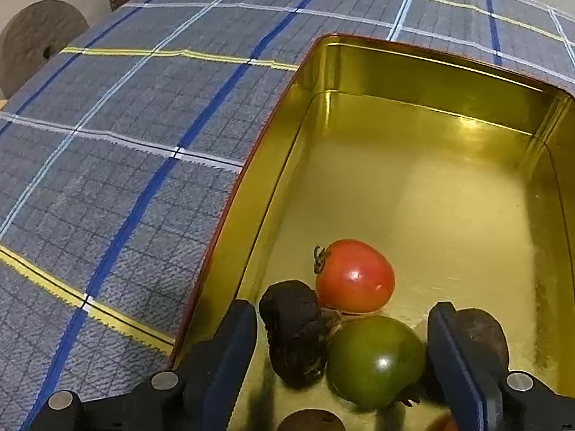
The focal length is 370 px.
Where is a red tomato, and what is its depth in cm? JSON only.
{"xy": [354, 277], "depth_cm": 14.6}
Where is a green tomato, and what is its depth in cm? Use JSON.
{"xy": [376, 356], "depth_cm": 12.3}
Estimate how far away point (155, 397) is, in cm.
6.7
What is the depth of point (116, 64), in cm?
27.9
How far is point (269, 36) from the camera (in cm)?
30.6
